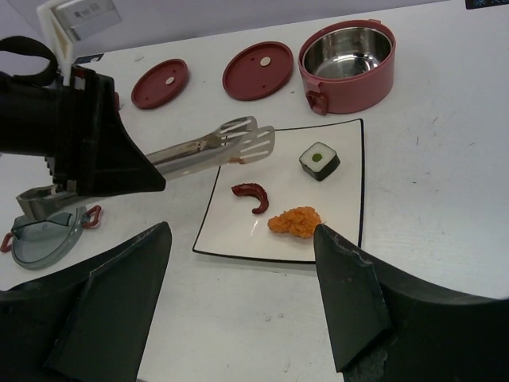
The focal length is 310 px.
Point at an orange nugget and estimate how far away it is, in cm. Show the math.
Pixel: (294, 221)
Endpoints: (267, 222), (321, 222)
Size in the image = 321 - 267 = 54 px
Real size: about 7.0 cm
Depth = focal length * real size / size in the image = 310 * 7.0 / 54 = 40.2 cm
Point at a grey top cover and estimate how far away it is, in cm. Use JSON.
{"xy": [40, 235], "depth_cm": 54.3}
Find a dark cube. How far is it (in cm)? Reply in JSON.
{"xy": [320, 160], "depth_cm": 42.2}
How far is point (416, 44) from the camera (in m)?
0.524
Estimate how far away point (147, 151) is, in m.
0.593
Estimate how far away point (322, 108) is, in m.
0.492
